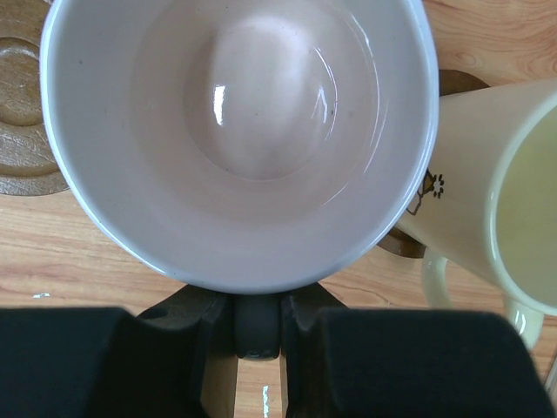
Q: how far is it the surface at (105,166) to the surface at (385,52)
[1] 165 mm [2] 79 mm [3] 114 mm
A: 2
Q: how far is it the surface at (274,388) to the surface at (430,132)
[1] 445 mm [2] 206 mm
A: 2
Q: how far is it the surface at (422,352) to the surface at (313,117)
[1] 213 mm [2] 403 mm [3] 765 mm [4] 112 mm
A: 4
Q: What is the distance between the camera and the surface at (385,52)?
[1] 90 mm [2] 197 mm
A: 1
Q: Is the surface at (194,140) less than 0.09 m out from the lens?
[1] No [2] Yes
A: 1
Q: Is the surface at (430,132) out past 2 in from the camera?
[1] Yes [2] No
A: 1
